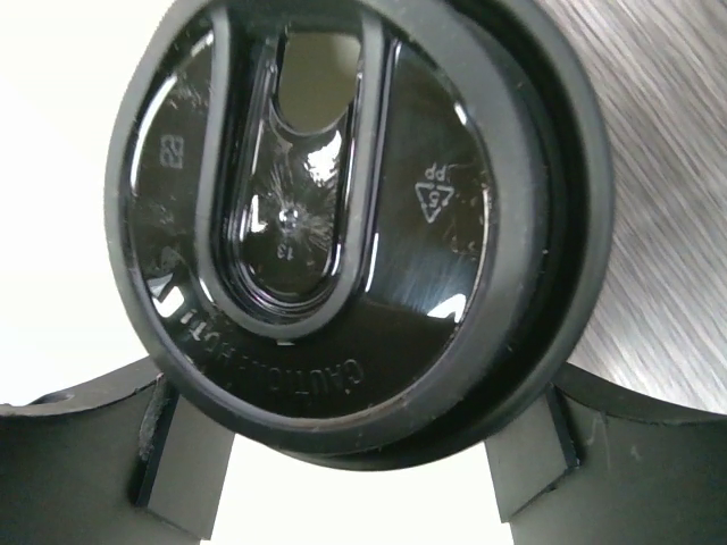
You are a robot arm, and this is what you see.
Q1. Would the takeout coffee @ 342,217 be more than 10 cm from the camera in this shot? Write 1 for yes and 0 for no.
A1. 0

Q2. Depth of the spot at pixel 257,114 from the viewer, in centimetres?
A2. 7.3 cm

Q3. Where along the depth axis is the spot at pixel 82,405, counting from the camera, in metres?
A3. 0.069 m

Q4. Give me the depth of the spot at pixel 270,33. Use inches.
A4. 2.8 in

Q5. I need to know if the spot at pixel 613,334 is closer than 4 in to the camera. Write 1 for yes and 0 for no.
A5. 0

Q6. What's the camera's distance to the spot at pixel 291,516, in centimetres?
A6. 19.4 cm

